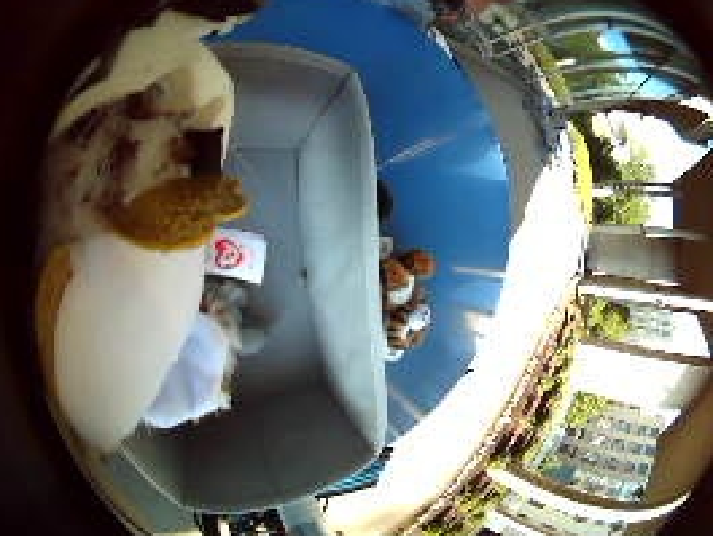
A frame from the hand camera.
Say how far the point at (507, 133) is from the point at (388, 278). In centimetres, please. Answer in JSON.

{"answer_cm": 315.5}

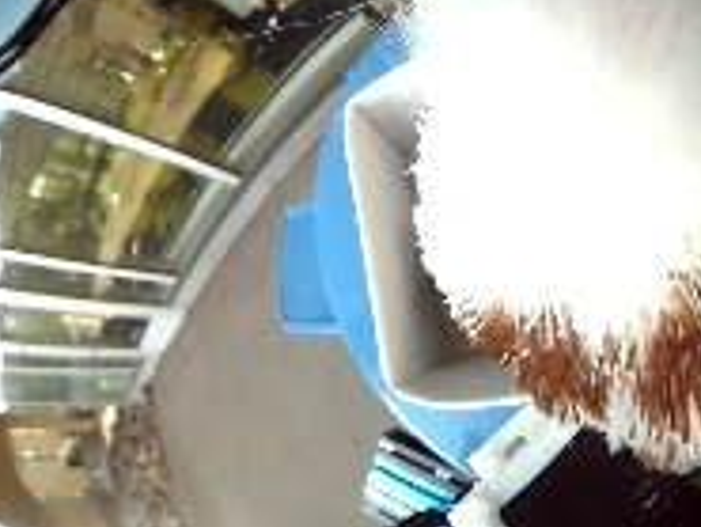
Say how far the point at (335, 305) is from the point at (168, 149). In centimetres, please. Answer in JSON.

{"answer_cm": 154.6}

